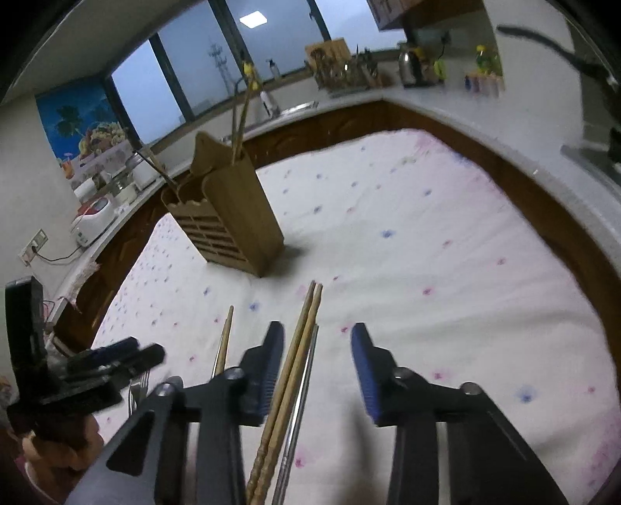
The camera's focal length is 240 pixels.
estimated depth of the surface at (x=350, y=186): 382 millimetres.
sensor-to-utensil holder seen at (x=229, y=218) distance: 243 millimetres.
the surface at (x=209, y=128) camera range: 1546 millimetres.
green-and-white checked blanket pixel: No green-and-white checked blanket in this image.
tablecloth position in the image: (x=427, y=233)
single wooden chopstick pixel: (x=225, y=342)
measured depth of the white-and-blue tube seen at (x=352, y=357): White-and-blue tube not found.
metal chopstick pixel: (x=305, y=385)
